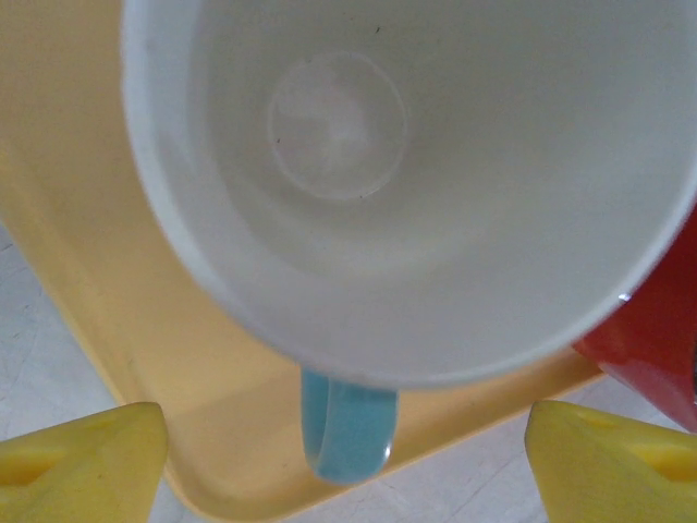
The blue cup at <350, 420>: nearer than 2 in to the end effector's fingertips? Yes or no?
Yes.
